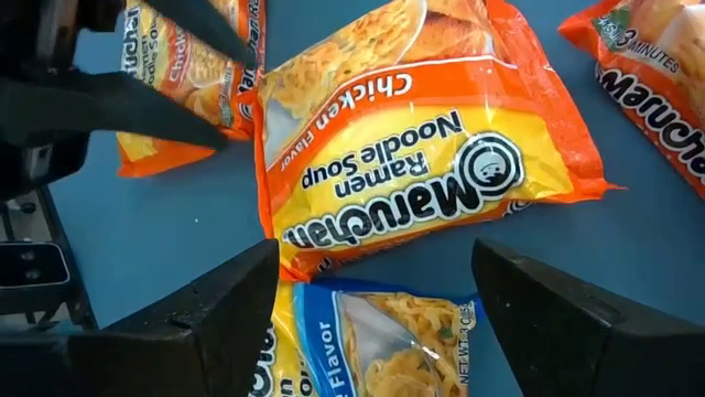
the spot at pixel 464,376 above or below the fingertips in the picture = below
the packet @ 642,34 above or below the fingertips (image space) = above
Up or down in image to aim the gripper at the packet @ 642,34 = up
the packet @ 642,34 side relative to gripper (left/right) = right
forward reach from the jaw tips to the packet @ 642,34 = 1.1 in
